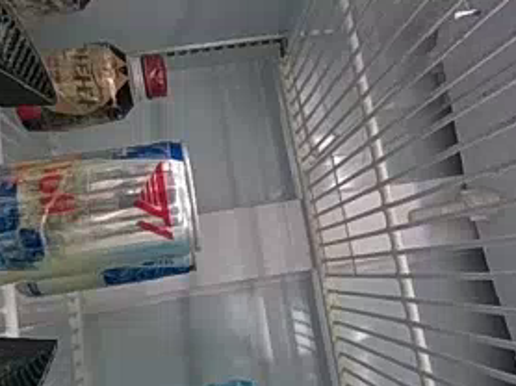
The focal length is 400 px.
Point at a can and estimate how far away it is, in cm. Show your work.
Location: (69, 216)
Opposite edges: (22, 164), (36, 278)
Apparent size = sqrt((36 - 22)^2 + (278 - 164)^2) = 115 px
True size ≈ 4.8 cm
Distance from the camera = focal length * true size / apparent size = 400 * 4.8 / 115 = 16.7 cm
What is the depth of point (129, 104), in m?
0.345
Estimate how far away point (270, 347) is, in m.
0.467
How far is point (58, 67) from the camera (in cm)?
31.8
